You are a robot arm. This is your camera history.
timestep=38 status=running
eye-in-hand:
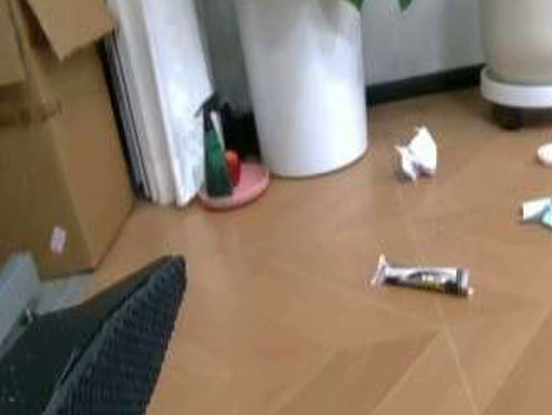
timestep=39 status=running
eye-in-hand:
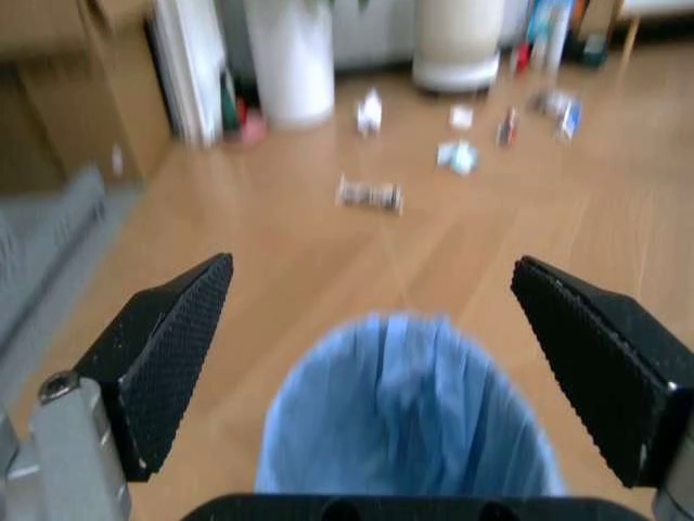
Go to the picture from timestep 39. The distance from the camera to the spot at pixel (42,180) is 1.2 m.
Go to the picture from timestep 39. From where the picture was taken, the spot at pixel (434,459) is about 0.4 m away.
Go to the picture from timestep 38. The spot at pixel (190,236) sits 1.4 m from the camera.
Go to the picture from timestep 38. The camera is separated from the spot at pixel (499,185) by 1.3 m.
